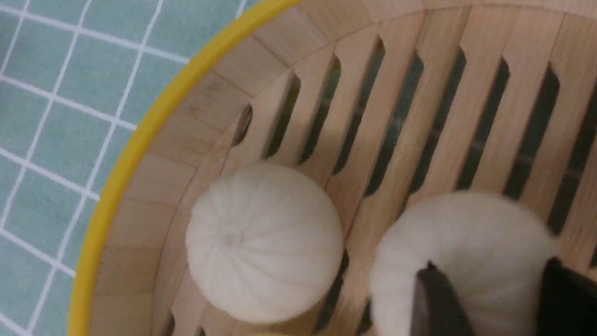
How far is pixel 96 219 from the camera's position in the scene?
0.556ft

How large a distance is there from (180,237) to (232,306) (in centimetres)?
5.2

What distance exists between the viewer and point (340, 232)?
0.551 feet

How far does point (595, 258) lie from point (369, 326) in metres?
0.071

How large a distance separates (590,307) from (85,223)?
232 millimetres

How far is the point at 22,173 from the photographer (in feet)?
0.940

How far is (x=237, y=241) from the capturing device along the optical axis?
15.3 cm

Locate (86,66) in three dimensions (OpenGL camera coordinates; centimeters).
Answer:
(-11.5, 5.5, -28.2)

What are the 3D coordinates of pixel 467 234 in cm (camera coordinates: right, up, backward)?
(4.1, -1.6, -12.7)

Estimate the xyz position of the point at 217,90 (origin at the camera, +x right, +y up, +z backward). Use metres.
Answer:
(-0.028, 0.027, -0.181)

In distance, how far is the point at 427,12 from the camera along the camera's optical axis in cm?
17.2

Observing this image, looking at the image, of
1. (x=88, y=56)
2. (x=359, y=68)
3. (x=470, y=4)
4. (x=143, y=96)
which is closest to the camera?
(x=470, y=4)

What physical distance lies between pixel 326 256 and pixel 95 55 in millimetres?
192

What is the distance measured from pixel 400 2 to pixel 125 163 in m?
0.104

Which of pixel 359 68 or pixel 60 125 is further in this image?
pixel 60 125

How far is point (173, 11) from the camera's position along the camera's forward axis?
26.5 centimetres

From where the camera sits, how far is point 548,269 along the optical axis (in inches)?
4.32

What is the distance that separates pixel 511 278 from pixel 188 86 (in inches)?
4.42

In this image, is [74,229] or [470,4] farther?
[74,229]

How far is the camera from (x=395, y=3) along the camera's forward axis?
16.9 centimetres

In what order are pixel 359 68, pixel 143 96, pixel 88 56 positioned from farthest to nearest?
pixel 88 56 → pixel 143 96 → pixel 359 68

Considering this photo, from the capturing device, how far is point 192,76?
0.553ft
